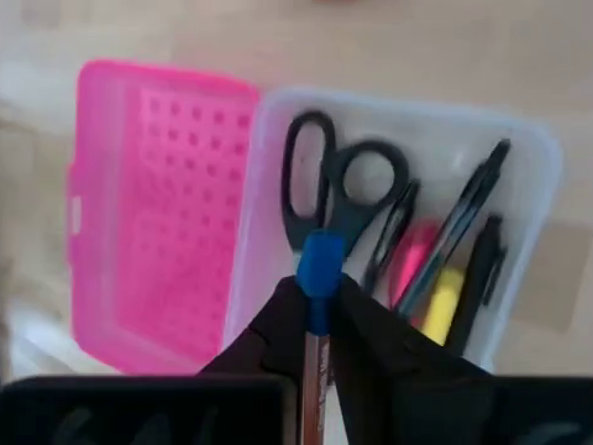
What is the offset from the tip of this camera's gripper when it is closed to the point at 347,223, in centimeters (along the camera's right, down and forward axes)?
(2.1, -1.9, 9.7)

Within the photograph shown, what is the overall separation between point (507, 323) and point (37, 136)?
1.358ft

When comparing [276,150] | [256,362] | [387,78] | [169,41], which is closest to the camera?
[256,362]

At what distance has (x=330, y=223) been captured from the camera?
212mm

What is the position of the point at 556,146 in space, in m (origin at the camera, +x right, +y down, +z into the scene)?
(0.106, -0.031, 0.168)

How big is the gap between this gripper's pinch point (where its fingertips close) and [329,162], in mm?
111

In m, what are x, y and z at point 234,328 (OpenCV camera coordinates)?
(-0.041, 0.068, 0.255)

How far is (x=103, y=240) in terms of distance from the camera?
29.1 cm

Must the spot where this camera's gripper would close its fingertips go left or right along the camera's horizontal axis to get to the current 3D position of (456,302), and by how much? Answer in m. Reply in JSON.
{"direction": "right", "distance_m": 0.069}

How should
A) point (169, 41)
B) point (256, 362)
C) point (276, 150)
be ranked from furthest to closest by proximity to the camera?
1. point (169, 41)
2. point (276, 150)
3. point (256, 362)

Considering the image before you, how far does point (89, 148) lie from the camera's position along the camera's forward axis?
281 mm

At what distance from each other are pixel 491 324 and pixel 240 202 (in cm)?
14.9

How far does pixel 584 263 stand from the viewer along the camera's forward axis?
0.170 m

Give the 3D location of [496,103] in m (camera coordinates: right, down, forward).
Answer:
(0.086, -0.052, 0.177)

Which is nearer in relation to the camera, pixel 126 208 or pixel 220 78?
pixel 220 78

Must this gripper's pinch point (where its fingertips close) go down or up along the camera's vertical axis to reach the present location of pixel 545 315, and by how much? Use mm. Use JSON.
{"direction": "down", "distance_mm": 22}

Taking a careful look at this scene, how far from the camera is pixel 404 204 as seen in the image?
19.3cm

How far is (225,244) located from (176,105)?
0.314 feet

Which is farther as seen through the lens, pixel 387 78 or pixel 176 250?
pixel 176 250

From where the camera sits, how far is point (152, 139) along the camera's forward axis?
26.9cm

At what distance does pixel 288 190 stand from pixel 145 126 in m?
0.121

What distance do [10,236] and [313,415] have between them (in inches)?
18.34

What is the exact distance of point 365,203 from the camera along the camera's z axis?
0.674 ft

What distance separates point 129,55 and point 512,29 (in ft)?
0.818

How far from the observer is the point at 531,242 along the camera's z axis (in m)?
0.178

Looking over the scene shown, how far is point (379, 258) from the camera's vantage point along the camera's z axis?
8.02 inches

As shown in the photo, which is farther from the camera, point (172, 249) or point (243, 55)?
point (172, 249)
